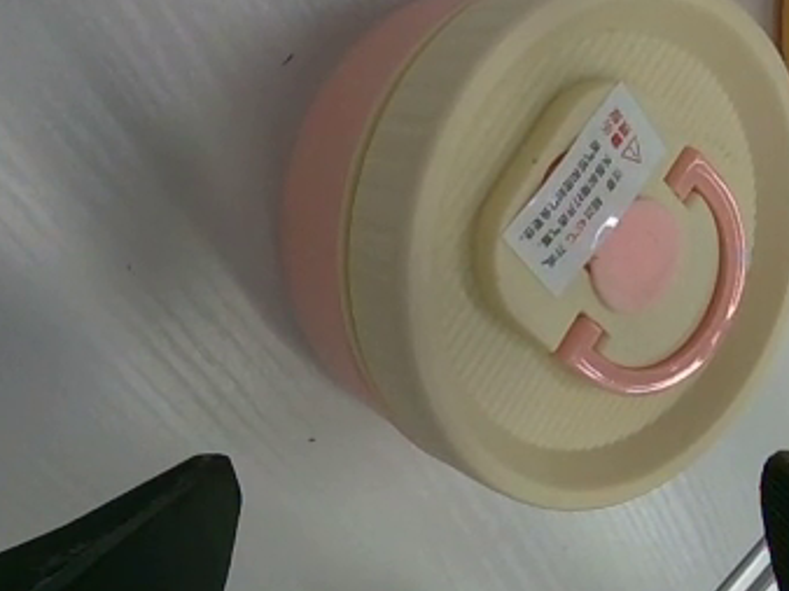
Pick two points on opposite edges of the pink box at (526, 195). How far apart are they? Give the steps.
Actual size ~ 12.2 cm
Edge pixels: (329, 82), (773, 336)
Size in the image = sqrt((773 - 329)**2 + (336 - 82)**2) = 512 px
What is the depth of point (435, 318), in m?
0.171
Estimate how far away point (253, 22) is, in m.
0.199
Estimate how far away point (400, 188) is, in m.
0.165
